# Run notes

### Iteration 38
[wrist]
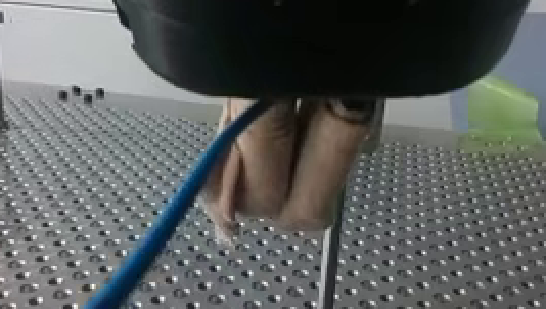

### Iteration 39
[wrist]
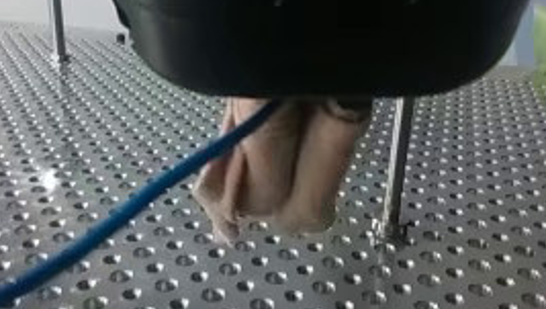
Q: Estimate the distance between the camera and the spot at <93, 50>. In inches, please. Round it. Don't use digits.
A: Twenty-five inches.
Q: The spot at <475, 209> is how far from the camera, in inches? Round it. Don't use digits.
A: Thirteen inches.
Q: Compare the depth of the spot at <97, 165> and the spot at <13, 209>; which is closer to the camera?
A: The spot at <13, 209>.
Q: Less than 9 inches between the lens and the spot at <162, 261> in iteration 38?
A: Nope.
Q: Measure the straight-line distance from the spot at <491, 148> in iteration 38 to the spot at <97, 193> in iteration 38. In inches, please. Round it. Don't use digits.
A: Fifteen inches.
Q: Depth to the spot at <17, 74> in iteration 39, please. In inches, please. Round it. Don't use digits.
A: Twenty-one inches.
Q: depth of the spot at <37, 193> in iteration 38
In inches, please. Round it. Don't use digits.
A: Eighteen inches.
